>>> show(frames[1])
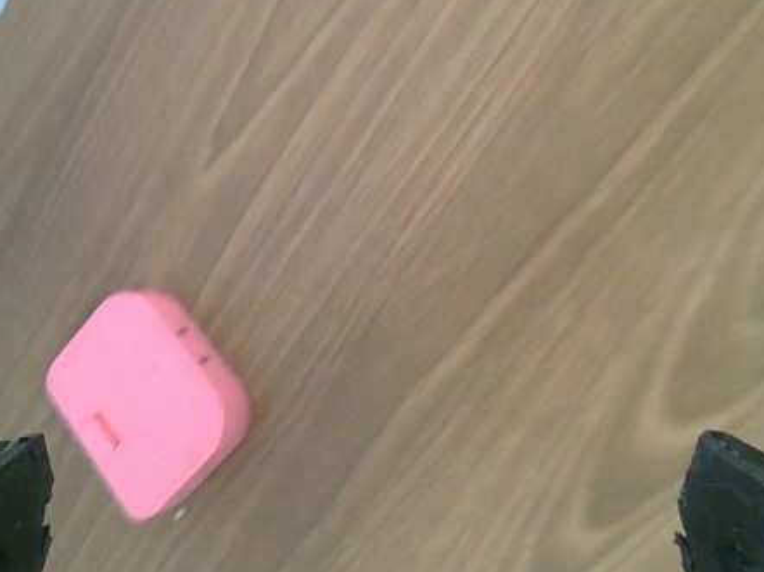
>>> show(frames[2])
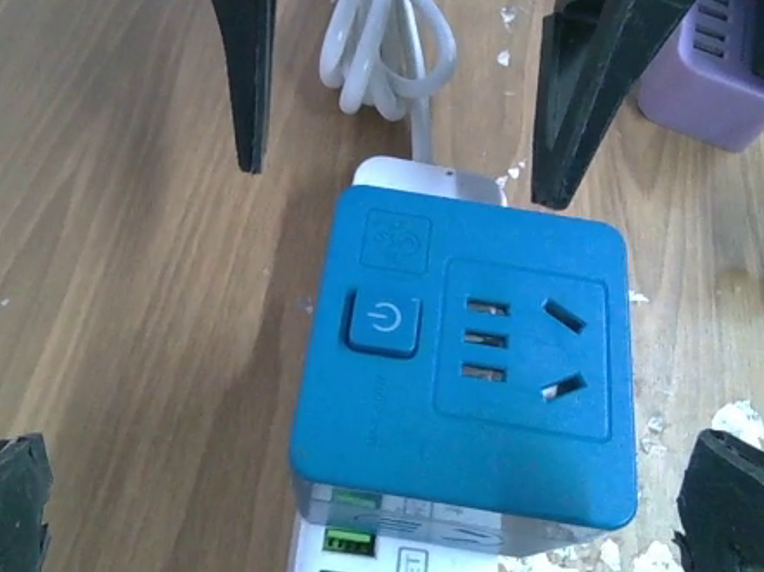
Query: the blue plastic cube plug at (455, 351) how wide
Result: 58 mm
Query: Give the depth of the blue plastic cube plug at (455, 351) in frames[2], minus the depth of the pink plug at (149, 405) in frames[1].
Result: -97 mm
